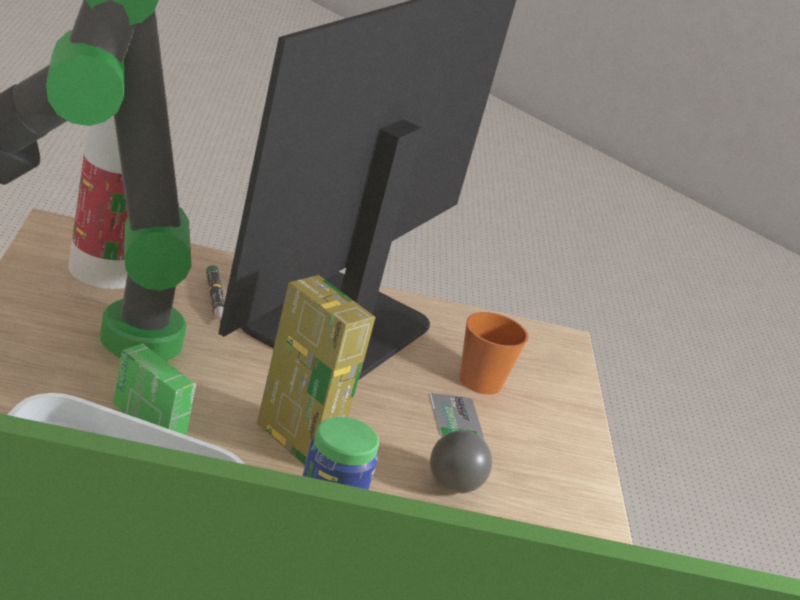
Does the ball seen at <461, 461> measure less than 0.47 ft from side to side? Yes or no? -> Yes
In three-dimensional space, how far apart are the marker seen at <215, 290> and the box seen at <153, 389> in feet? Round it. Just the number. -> 1
